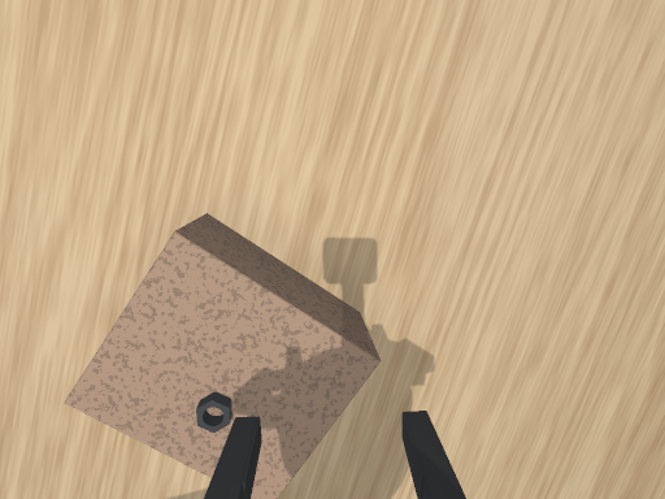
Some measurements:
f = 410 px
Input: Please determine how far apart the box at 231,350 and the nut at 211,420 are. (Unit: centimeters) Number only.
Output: 4.6
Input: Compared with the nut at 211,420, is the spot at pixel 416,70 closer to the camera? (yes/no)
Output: No.
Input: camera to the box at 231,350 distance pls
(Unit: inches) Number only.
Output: 9.8
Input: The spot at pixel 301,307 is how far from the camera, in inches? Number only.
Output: 10.1
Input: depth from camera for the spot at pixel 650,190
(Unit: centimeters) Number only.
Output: 34.8
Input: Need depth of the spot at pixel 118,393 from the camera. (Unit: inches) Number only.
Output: 9.8
